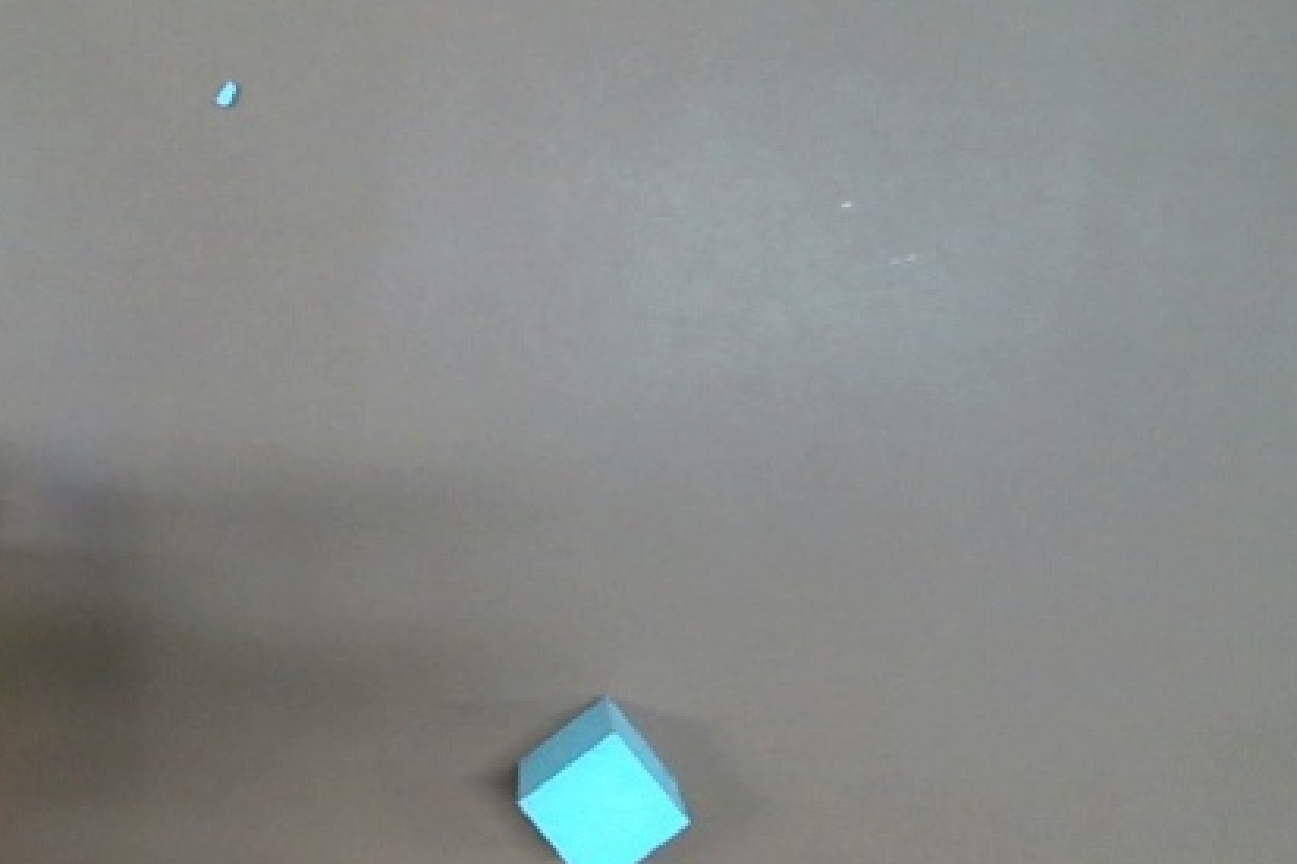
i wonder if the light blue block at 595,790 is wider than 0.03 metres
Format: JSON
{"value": true}

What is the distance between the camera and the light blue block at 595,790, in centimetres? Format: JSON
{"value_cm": 57.5}

